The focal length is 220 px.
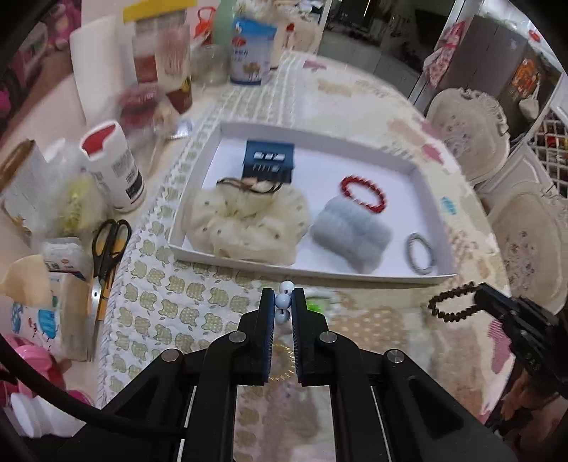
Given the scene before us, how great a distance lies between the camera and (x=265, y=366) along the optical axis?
0.07 meters

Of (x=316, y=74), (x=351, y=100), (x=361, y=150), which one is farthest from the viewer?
(x=316, y=74)

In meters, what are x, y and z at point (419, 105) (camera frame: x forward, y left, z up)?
(1.532, -1.324, 1.300)

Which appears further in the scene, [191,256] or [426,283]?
[426,283]

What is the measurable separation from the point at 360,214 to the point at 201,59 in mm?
482

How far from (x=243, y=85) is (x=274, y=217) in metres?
0.40

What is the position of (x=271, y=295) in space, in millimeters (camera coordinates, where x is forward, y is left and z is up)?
(112, 6, -30)

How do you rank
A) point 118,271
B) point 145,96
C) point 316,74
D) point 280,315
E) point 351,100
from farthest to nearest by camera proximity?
point 316,74 → point 351,100 → point 145,96 → point 118,271 → point 280,315

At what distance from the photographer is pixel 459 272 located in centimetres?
26.2

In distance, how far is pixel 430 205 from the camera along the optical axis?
28.4 centimetres

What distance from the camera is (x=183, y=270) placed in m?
0.20

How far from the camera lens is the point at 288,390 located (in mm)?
165

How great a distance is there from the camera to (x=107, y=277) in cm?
17.7

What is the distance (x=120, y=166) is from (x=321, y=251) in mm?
239

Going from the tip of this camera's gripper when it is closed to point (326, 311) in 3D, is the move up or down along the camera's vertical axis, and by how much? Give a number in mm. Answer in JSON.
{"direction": "down", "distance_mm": 37}

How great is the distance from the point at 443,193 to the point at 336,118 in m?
0.27

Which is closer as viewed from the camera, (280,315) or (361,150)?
(280,315)

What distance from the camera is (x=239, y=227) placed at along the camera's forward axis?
7.42 inches

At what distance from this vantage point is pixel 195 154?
0.28 meters

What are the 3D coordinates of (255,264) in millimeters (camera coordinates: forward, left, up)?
(189, 25, -23)

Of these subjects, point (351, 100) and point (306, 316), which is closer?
point (306, 316)

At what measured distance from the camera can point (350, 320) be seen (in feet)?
0.68

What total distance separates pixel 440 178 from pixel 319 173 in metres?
0.30

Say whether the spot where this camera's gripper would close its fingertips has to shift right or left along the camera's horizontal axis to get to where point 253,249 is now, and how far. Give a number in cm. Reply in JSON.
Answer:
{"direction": "left", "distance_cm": 2.6}

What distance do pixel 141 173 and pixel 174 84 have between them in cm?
18.0

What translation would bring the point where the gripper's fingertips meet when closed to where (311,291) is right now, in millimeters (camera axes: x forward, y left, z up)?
(85, -28, -18)

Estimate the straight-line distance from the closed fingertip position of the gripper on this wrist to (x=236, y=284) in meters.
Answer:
0.09
